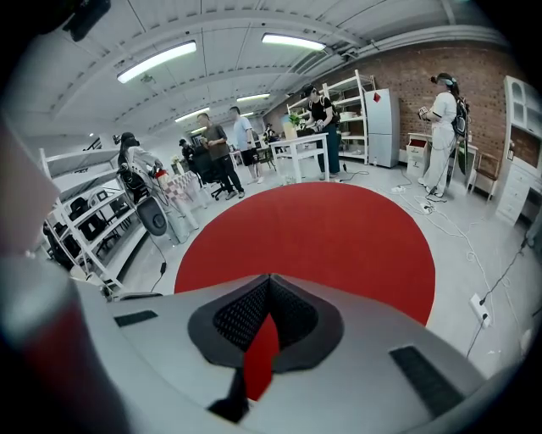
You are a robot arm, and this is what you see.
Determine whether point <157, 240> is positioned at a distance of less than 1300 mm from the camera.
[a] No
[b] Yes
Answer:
a
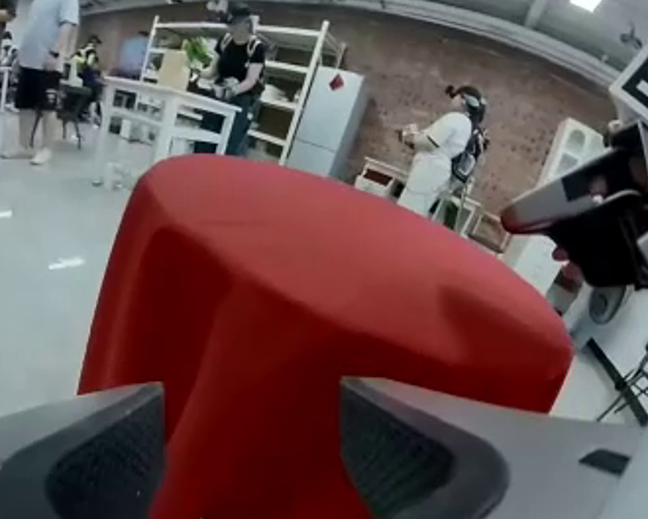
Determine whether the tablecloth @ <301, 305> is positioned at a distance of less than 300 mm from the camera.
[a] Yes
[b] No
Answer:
a
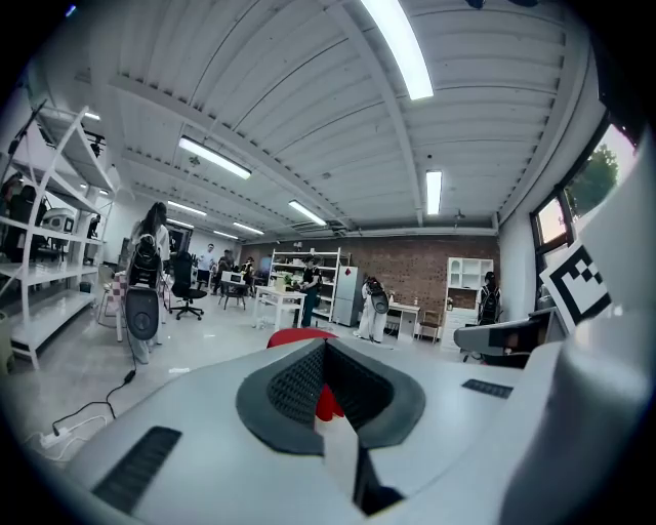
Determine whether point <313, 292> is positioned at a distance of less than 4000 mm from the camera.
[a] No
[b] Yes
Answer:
b
